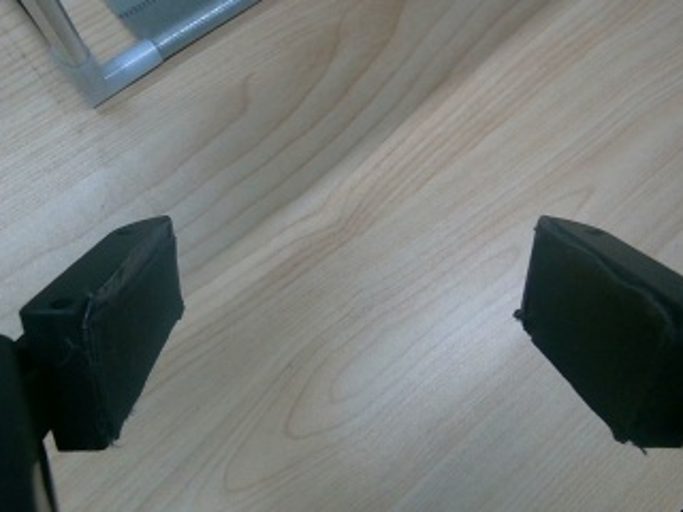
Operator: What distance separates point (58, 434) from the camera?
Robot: about 2.9 in
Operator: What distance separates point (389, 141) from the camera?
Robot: about 8.1 in
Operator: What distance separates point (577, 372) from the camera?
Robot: about 2.7 in
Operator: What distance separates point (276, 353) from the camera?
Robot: about 7.1 in
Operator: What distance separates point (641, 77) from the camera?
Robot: about 9.2 in
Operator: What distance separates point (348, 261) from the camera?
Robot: about 7.6 in
